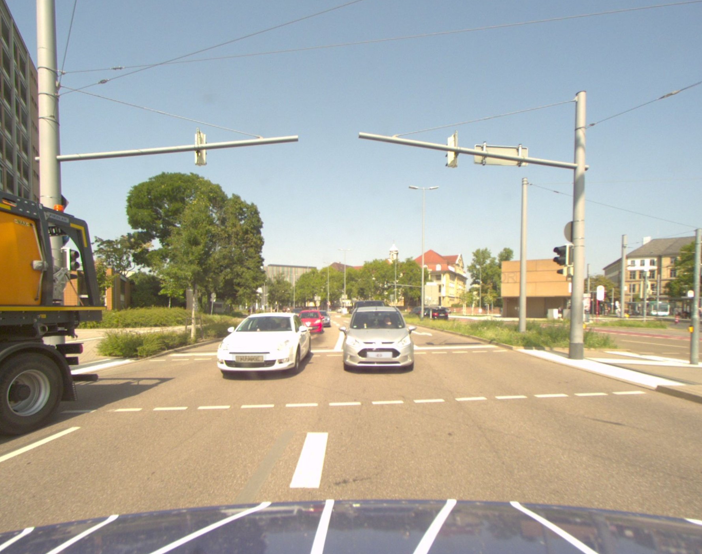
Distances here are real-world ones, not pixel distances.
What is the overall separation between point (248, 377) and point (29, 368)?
472 centimetres

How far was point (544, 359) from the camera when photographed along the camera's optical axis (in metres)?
10.9

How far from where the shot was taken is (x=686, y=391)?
6771 millimetres

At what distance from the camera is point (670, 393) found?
669 cm

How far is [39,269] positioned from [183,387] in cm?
383

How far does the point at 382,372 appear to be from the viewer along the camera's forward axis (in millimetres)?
9026

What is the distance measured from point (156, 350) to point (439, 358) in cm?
950

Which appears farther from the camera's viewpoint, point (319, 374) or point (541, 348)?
point (541, 348)

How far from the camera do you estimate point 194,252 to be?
16.0 metres

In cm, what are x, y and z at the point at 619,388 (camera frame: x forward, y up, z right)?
(709, -220, 521)

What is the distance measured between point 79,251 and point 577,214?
11551mm

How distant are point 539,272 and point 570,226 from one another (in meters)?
41.1

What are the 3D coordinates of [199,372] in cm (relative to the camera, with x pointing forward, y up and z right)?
(940, -261, -416)

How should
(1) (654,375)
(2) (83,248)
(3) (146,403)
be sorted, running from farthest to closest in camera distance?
1. (1) (654,375)
2. (3) (146,403)
3. (2) (83,248)

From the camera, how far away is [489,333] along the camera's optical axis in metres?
17.1

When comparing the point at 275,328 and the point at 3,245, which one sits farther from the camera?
the point at 275,328

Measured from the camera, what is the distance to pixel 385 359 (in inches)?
335

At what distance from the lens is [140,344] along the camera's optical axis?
11722mm

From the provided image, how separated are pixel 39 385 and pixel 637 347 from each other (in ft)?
63.0

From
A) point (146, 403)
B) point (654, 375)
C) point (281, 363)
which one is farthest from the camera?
point (654, 375)

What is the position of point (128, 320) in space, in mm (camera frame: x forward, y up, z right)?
(24495, -3112, -15813)

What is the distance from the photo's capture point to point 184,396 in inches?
265
